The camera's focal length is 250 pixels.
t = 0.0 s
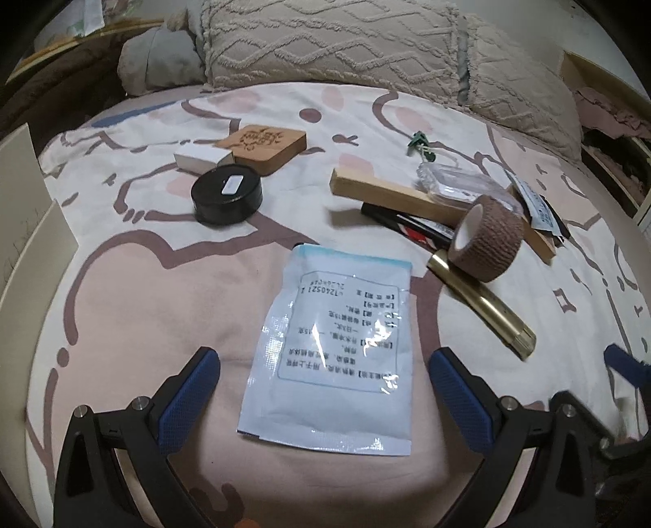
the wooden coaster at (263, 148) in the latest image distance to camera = 181 millimeters
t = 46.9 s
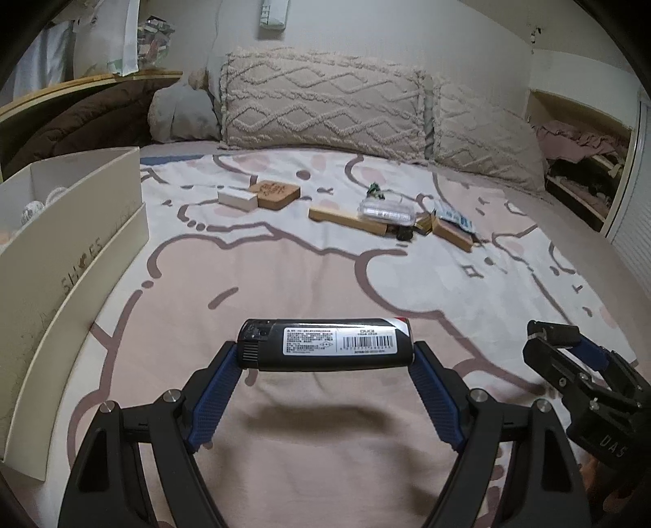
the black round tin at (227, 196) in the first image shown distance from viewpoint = 140 millimeters
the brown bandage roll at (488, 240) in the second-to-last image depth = 96 millimeters
